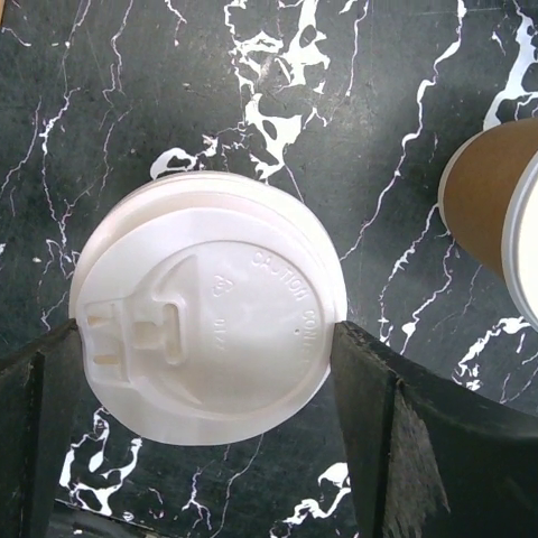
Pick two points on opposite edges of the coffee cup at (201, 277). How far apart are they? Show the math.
True size ≈ 8.4 cm
Endpoints: (174, 175), (245, 439)
Size in the image = √((245 - 174)² + (439 - 175)²) = 273 px
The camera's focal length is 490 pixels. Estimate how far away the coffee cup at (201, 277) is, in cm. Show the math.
Depth = focal length · true size / size in the image = 490 · 8.4 / 273 = 15.1 cm
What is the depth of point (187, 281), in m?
0.136
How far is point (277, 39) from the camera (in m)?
0.214
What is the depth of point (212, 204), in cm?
13.2
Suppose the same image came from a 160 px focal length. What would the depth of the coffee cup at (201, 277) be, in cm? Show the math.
Depth = focal length · true size / size in the image = 160 · 8.4 / 273 = 4.9 cm
